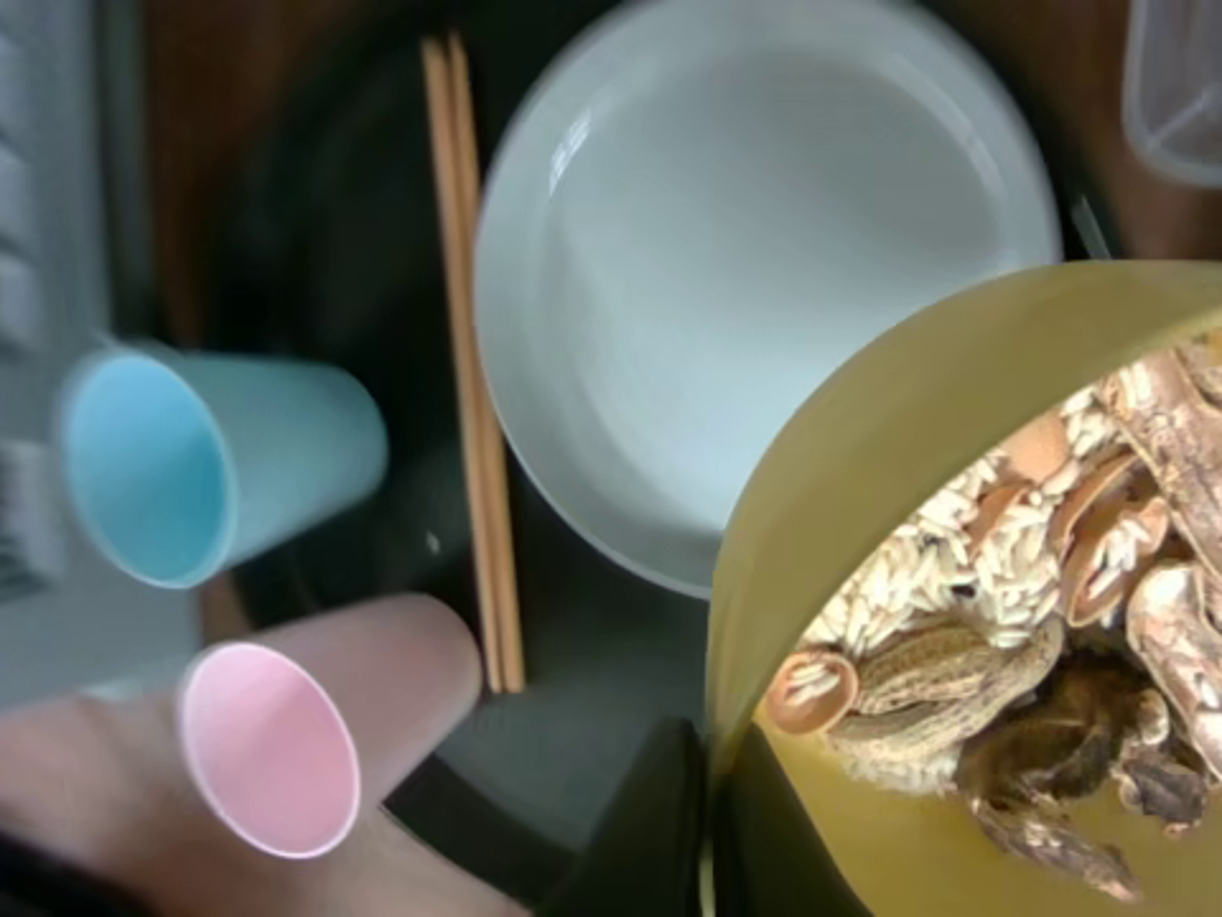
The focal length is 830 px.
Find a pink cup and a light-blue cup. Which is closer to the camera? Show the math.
Pink cup: pixel (301, 722), depth ≈ 30.4 cm
Light-blue cup: pixel (222, 447), depth ≈ 24.9 cm
Comparison: 24.9 < 30.4
Closer: light-blue cup
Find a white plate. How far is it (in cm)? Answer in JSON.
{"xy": [767, 169], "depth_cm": 25.9}
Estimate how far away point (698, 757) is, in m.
0.085
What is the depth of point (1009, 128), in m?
0.225
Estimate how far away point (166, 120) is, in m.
0.347
